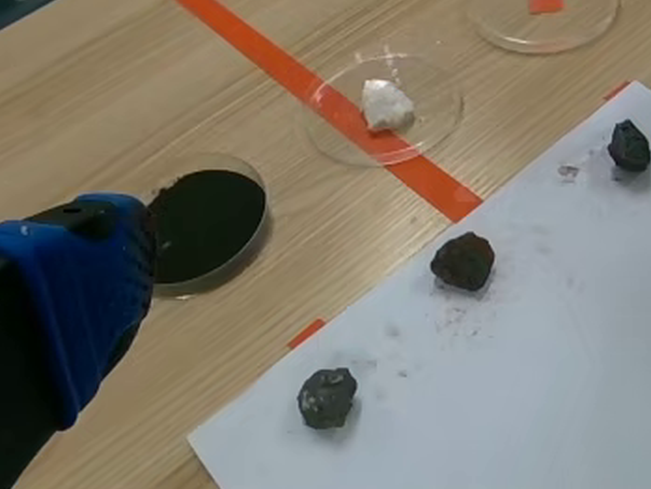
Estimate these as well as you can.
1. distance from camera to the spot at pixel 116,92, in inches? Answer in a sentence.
Looking through the camera, the spot at pixel 116,92 is about 19.3 in away.
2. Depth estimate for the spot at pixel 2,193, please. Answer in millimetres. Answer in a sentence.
In this image, the depth of the spot at pixel 2,193 is roughly 453 mm.
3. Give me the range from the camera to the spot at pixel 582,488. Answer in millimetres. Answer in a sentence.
The distance between the lens and the spot at pixel 582,488 is 274 mm.
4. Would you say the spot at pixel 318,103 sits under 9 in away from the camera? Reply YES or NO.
NO
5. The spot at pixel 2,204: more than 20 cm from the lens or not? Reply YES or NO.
YES
